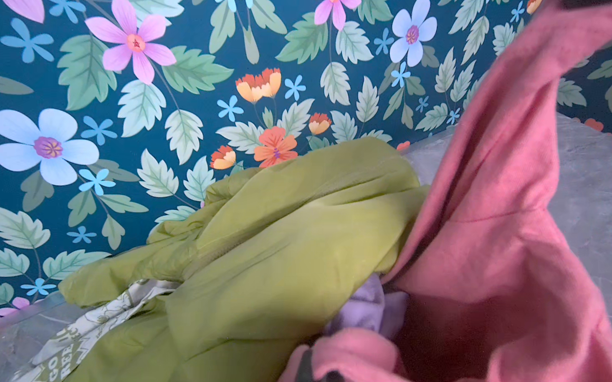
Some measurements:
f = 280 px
> Depth to the surface at [298, 56], please. (Unit: mm)
388 mm
> Judge whether the surface at [9, 279] lies more than 300 mm away from the camera. Write 1 for yes and 0 for no.
1
> What depth does the camera see the surface at [11, 9] at (mm)?
268 mm
> What distance is the surface at [140, 59] from the camera at (mm)?
323 mm
> Estimate how far from the lens the surface at [352, 61] is. (Unit: mm)
421 mm
> What's the range from the camera to the surface at [572, 228] (mm)?
360 mm
